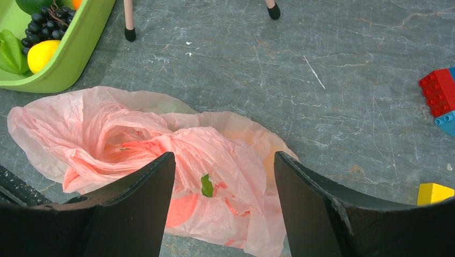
What's the fingertip-to-target distance if the target is the lime-green plastic tub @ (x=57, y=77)?
A: 67.0 centimeters
B: 120.5 centimeters
C: 37.2 centimeters
Answer:
C
Figure out the distance from the fingertips to the lemon @ (x=42, y=51).
A: 19.3 centimeters
B: 40.3 centimeters
C: 84.2 centimeters
Answer:
B
Could you tell me how far to the left or right the bag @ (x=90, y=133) is from the fingers?
A: 12.3 centimeters to the left
B: 12.3 centimeters to the right
Answer:
A
Estimate the distance from the camera to the bag.
A: 21.1 centimeters
B: 10.3 centimeters
Answer:
A
